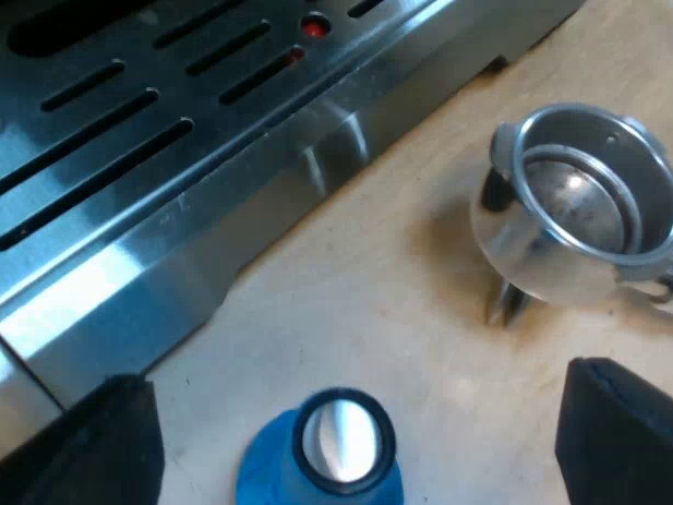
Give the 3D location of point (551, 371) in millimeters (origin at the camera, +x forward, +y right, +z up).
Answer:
(238, 78, -43)

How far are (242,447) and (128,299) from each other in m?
0.06

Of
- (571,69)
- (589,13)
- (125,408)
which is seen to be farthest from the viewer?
(589,13)

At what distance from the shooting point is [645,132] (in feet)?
0.71

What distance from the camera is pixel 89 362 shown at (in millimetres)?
181

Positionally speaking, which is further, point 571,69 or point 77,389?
point 571,69

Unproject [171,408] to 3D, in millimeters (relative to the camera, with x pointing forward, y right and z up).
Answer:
(214, -53, -51)

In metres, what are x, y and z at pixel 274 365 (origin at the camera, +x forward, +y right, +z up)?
(0.226, -0.021, -0.039)

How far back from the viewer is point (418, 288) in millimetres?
249

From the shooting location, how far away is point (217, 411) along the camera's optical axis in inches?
8.47

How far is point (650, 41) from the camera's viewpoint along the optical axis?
0.34 metres

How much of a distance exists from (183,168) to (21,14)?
0.267 ft

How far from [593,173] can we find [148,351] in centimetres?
15.8

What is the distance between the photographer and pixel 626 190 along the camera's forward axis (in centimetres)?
22.4

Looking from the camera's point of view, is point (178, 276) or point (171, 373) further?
point (171, 373)

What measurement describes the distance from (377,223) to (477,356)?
0.07 m

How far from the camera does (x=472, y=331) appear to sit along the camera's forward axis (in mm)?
243

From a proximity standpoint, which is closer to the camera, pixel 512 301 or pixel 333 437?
pixel 333 437

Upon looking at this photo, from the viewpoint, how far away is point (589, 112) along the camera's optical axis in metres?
0.22

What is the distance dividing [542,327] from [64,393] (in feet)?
0.54

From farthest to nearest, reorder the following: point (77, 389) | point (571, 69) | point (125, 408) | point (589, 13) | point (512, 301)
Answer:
point (589, 13)
point (571, 69)
point (512, 301)
point (77, 389)
point (125, 408)

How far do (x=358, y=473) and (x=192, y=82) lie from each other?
134 millimetres

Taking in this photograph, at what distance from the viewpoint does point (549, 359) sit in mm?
241
